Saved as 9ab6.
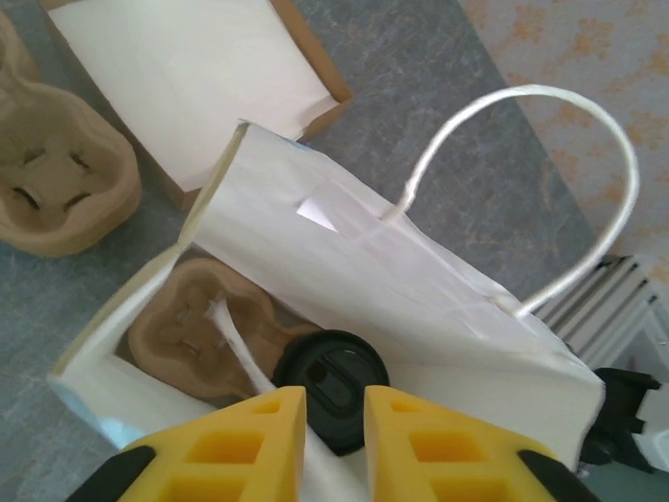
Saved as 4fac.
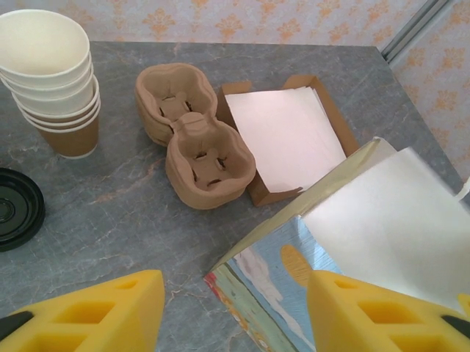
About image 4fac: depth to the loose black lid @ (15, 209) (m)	0.34
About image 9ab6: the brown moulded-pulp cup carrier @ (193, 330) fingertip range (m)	0.30
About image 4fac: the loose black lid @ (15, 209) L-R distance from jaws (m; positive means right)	-0.26
